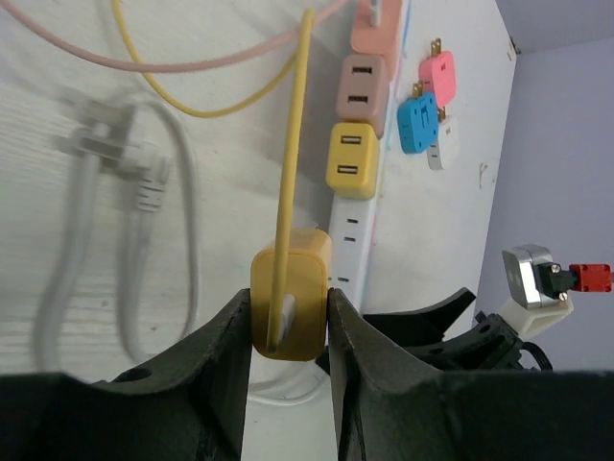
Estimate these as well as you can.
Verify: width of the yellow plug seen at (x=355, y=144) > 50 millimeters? Nope
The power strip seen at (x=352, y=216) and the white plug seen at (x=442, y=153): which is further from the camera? white plug
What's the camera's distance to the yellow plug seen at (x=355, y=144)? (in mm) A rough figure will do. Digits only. 221
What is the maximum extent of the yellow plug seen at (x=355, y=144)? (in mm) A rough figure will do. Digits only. 45
